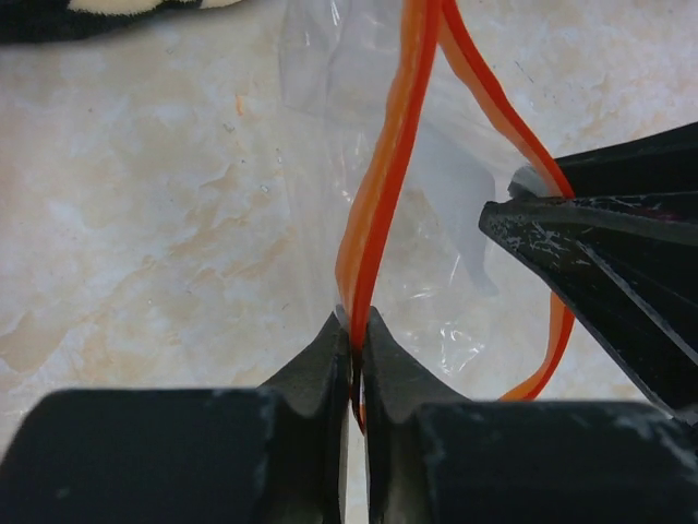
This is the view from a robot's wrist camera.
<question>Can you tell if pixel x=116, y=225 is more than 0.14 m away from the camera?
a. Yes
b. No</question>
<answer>a</answer>
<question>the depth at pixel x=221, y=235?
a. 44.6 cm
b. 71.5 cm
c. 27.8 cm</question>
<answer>c</answer>
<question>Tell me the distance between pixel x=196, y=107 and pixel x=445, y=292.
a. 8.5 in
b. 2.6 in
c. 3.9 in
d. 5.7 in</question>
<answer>a</answer>
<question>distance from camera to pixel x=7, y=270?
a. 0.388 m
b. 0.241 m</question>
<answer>b</answer>
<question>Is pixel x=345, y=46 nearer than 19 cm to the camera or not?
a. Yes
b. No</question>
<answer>b</answer>
